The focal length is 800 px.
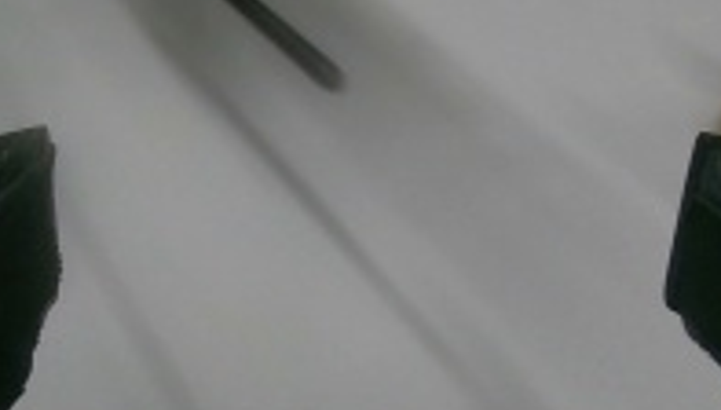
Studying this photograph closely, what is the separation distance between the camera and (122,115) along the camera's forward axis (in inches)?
10.81

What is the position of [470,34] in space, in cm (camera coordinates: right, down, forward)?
(4.7, -7.3, 34.3)

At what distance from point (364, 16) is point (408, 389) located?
0.584 ft

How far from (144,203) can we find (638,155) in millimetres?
179

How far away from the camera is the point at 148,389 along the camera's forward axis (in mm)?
206

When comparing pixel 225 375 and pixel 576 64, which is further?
pixel 576 64

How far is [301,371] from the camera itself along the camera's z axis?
21.7 cm

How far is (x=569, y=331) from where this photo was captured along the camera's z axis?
24.1 centimetres

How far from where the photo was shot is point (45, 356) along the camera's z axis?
20.7cm

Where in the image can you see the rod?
(250, 5)

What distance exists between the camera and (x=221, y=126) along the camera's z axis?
0.914ft

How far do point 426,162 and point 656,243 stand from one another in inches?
3.11

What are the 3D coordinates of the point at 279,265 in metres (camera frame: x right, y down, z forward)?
(-0.025, 0.018, 0.240)

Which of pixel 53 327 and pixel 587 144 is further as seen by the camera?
pixel 587 144

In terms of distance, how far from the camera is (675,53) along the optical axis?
355 mm

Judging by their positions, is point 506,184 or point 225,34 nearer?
point 506,184

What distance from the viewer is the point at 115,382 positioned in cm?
20.6

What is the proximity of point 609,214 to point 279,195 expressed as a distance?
11.1 centimetres
